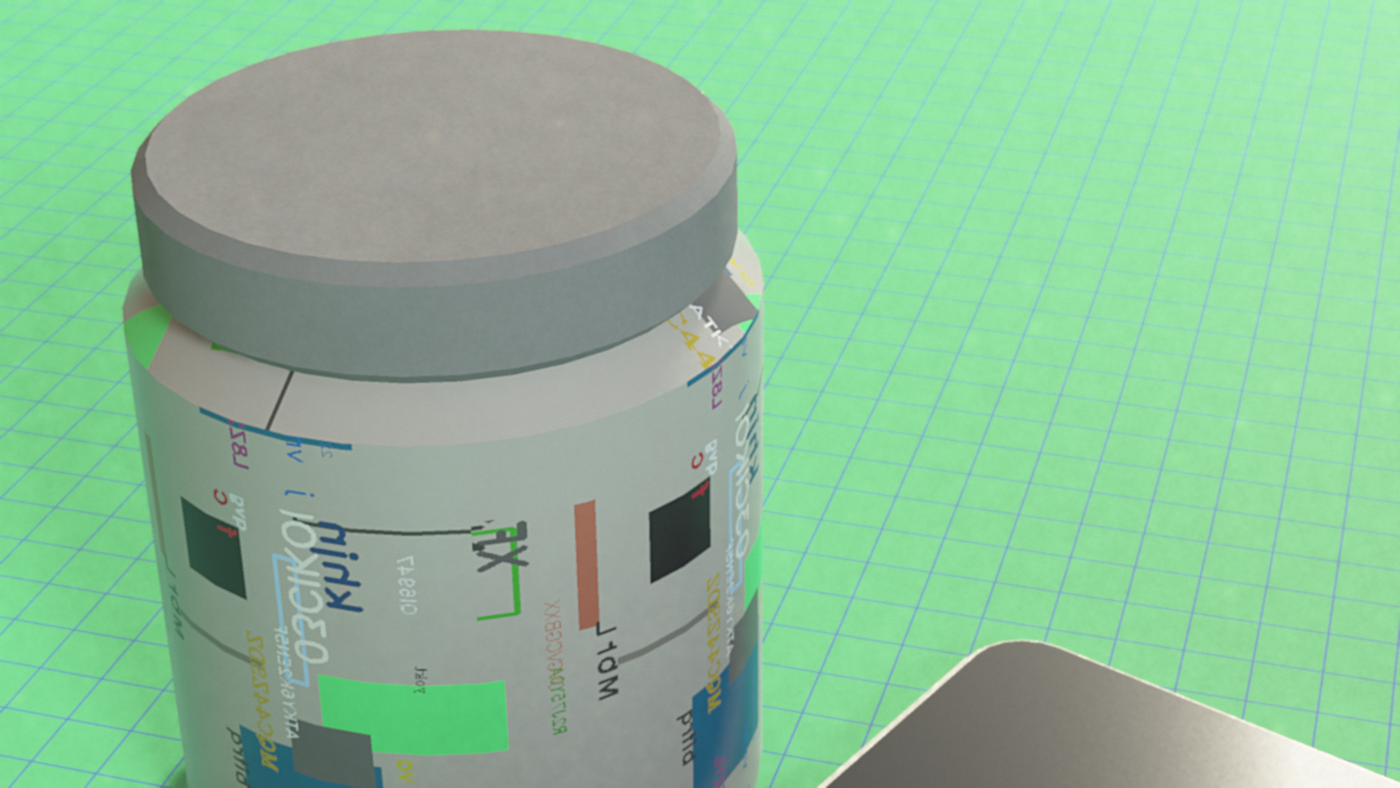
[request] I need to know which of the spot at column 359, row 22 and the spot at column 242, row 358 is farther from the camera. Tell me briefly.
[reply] Probably the spot at column 359, row 22.
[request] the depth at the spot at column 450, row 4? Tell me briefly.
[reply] 24.0 inches from the camera.
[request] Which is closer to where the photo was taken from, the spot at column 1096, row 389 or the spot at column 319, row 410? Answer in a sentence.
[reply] The closer one is the spot at column 319, row 410.
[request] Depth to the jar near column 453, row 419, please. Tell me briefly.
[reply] 10.9 inches.
